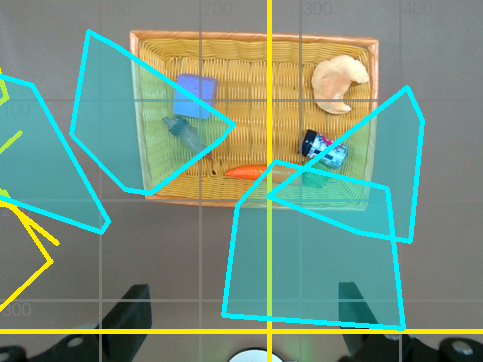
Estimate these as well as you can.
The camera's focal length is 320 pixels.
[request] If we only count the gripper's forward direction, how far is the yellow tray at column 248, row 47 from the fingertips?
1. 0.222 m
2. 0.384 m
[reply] 2
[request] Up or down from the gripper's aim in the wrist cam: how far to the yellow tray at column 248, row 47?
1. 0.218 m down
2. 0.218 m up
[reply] 2
